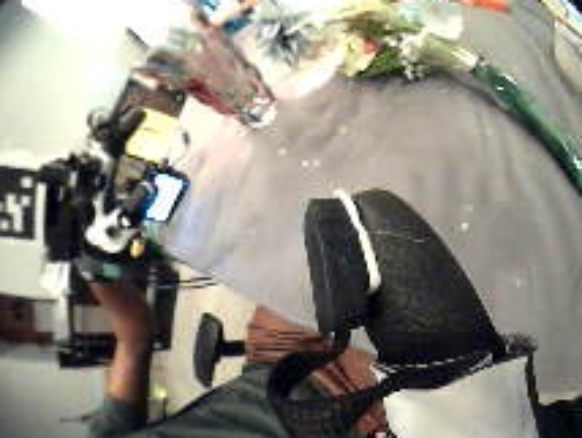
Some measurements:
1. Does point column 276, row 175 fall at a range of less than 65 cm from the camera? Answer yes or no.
yes
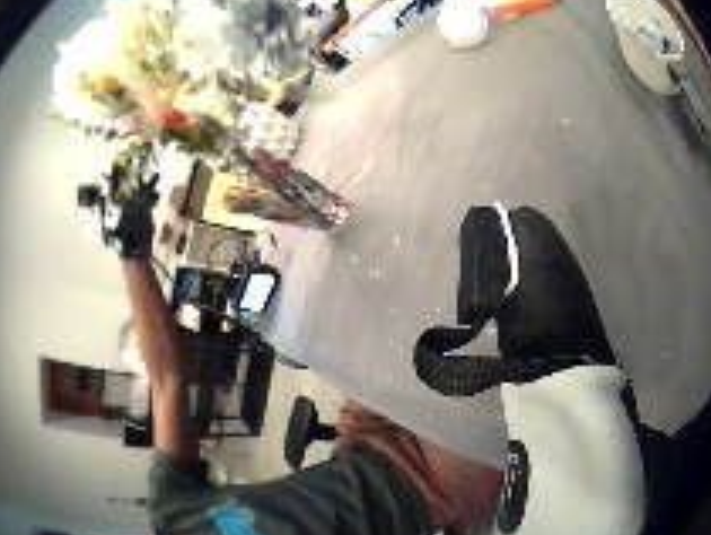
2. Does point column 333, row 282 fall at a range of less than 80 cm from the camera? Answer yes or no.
yes
